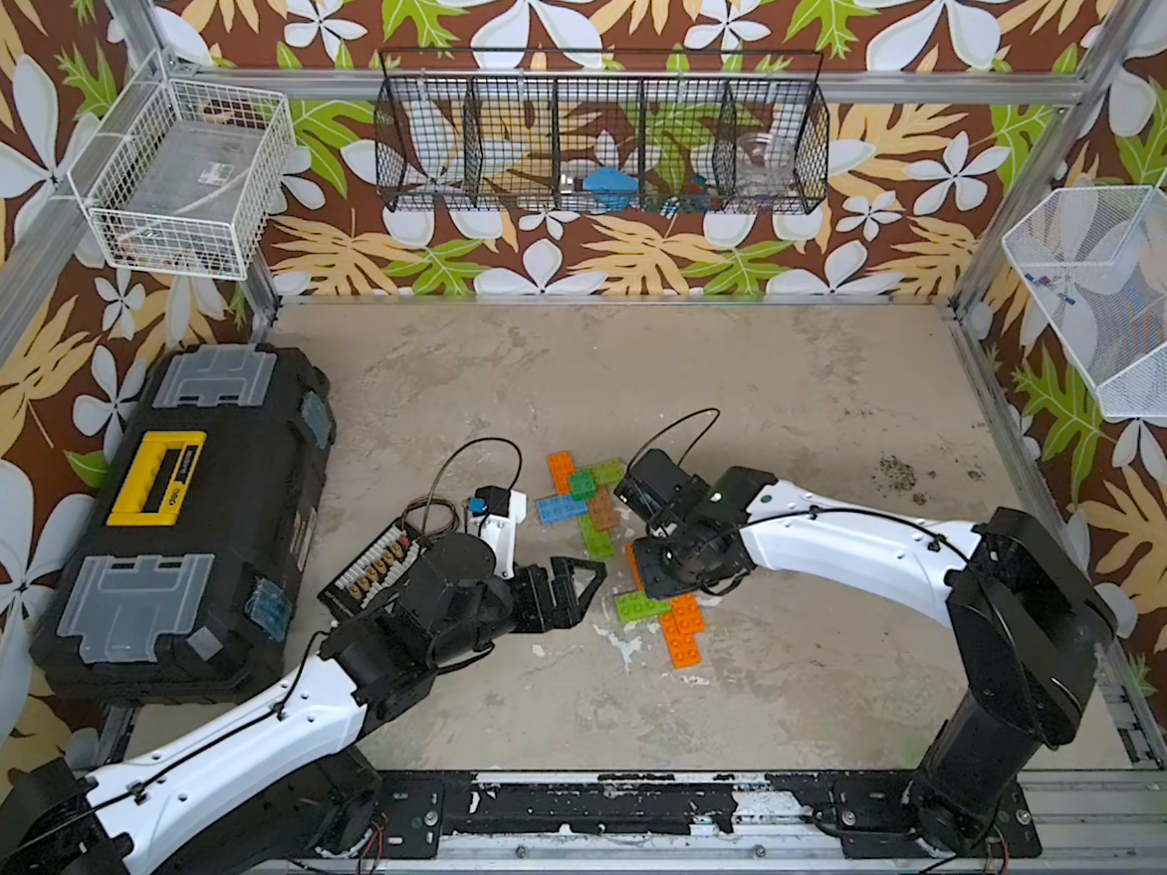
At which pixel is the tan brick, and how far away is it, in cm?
(603, 520), 95.5 cm
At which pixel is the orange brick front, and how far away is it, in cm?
(562, 465), 101.1 cm
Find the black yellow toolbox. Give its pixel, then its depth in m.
(206, 513), 0.793 m
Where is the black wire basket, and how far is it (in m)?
(705, 131), 0.993 m
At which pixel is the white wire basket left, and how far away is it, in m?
(179, 178), 0.867 m
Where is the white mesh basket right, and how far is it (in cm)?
(1132, 284), 89.4 cm
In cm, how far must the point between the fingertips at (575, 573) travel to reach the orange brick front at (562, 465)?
23.3
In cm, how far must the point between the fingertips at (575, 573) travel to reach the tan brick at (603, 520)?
16.3
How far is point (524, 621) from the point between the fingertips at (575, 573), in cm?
10.2
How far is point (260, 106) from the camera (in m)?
0.942
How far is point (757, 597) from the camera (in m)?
0.917
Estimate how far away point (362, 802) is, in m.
0.660
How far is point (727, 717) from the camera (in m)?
0.829
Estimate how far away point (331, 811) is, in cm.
62.9
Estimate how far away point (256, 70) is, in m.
0.954
